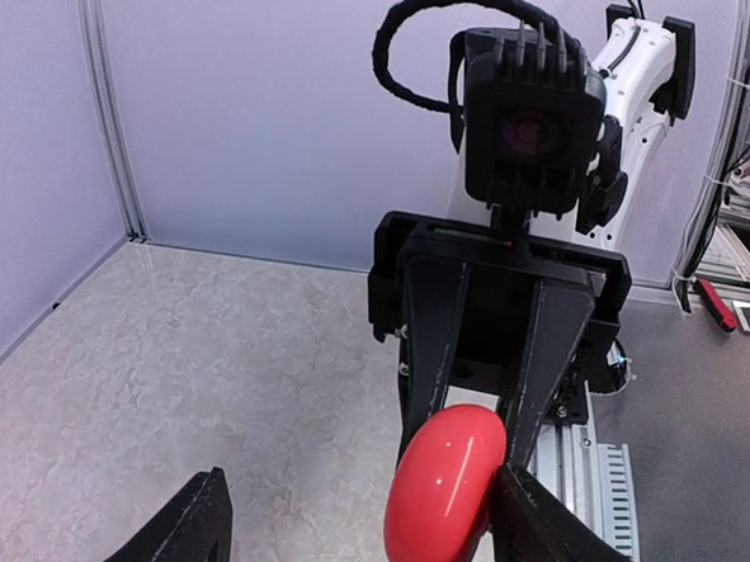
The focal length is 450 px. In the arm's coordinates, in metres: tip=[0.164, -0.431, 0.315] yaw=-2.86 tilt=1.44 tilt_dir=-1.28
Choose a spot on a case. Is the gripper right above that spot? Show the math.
Case: at (446, 492)
Going straight down, the gripper lands: below the picture
Error right in the picture ≈ 0.018 m
Error up in the picture ≈ -0.006 m, after correcting for the viewing angle (in raw pixels, the point is above the landing spot)
Picture right, in the arm's axes = (cos(yaw), sin(yaw)) = (cos(-2.86), sin(-2.86)) = (-0.961, -0.278)
Picture up, in the arm's axes = (-sin(yaw), cos(yaw)) = (0.278, -0.961)
Move = error right · picture right + error up · picture up = 0.018 · (-0.961, -0.278) + (-0.006) · (0.278, -0.961) = (-0.019, 0.001) m
Target = tip + move = (0.164, -0.431) + (-0.019, 0.001) = (0.145, -0.430) m
Length of the move = √((-0.019)² + 0.001²) = 0.019 m
Lined up (within 0.02 m)? 0.019 < 0.02, so yes
